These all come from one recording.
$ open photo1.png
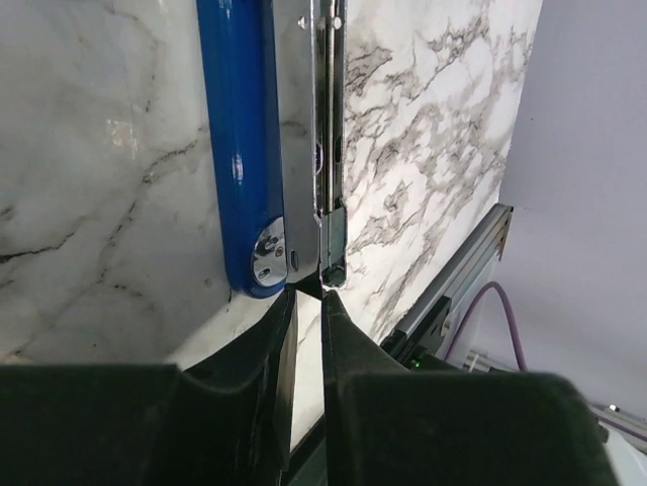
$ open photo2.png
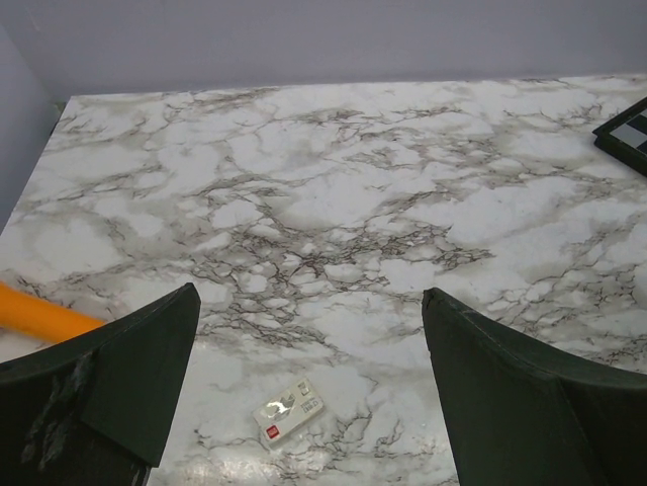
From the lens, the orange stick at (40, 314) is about 35 centimetres away.
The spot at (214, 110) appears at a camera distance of 57 centimetres.
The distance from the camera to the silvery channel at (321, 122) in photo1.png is 12 centimetres.
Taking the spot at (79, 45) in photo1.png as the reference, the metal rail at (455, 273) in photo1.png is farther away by 36 centimetres.
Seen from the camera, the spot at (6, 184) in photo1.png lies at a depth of 8 centimetres.
